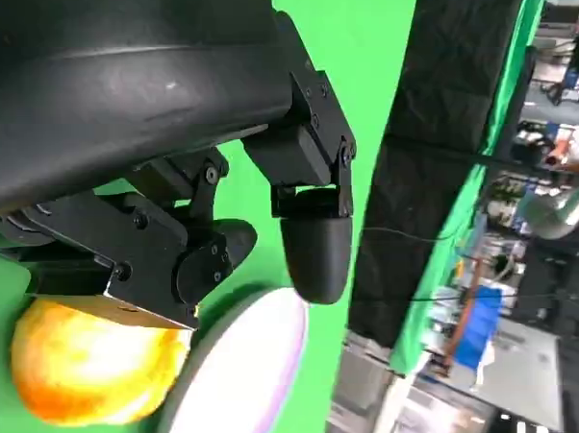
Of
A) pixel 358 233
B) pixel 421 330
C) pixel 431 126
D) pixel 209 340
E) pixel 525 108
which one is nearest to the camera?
pixel 209 340

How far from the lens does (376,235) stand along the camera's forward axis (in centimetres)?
102.9

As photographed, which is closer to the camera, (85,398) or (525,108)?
(85,398)

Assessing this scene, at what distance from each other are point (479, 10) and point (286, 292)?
76.6 centimetres

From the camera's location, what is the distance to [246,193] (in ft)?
0.92

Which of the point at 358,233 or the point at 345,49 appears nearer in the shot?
the point at 345,49

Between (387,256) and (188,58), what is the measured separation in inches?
39.79

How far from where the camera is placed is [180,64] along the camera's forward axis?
0.222 feet

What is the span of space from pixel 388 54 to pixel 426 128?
0.48 m

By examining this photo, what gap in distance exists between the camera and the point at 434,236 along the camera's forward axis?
3.097 ft

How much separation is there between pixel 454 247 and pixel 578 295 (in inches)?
60.92

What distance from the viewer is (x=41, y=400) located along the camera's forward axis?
14.8 cm

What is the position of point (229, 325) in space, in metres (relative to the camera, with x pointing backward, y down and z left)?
(-0.269, 0.078, 0.042)

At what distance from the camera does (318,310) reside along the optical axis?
1.648 feet

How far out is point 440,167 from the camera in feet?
2.92

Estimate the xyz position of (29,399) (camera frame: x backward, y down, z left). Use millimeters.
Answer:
(-149, 72, 102)

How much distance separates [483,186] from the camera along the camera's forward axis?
3.617 feet

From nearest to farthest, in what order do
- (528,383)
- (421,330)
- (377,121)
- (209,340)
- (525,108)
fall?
(209,340) < (377,121) < (421,330) < (528,383) < (525,108)

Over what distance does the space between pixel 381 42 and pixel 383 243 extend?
0.68 m

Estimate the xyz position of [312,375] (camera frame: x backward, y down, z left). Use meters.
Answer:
(-0.558, 0.237, -0.034)

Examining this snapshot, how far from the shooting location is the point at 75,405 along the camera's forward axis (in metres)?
0.15

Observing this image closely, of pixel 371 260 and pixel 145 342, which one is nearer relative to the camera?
pixel 145 342

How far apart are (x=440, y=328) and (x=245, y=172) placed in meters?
0.98
